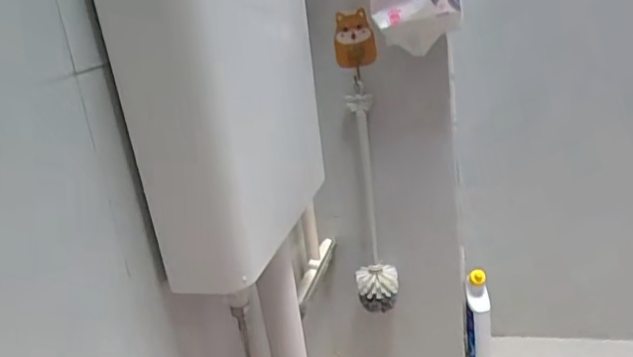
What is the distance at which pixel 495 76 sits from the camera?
1206 mm

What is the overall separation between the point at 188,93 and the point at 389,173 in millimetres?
508

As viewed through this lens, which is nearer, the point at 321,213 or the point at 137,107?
the point at 137,107

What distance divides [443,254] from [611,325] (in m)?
0.390

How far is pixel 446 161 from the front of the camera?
1.262m

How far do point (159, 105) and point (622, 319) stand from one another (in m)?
1.113

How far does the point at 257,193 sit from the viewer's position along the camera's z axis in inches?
42.56

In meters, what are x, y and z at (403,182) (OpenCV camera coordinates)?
(0.183, 0.010, 1.223)

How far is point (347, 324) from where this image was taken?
1272mm

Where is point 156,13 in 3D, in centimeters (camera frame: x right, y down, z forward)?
(-16.5, -17.0, 59.9)

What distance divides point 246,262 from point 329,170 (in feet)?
0.937

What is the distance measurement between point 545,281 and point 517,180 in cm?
22.5

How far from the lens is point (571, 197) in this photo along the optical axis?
130.6 centimetres

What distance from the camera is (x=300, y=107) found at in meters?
0.906

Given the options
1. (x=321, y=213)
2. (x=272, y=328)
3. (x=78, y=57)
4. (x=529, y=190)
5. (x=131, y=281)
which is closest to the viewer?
(x=78, y=57)

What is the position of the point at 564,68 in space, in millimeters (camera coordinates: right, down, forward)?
(545, -241, 1288)

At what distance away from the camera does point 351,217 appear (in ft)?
3.867

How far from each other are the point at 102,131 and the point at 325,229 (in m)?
0.677

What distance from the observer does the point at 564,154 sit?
4.319 ft

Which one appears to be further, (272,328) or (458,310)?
(458,310)

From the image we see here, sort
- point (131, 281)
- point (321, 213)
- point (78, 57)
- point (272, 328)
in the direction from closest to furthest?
point (78, 57) → point (131, 281) → point (272, 328) → point (321, 213)

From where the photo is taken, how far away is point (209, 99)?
0.831 meters

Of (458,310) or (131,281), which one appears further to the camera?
(458,310)
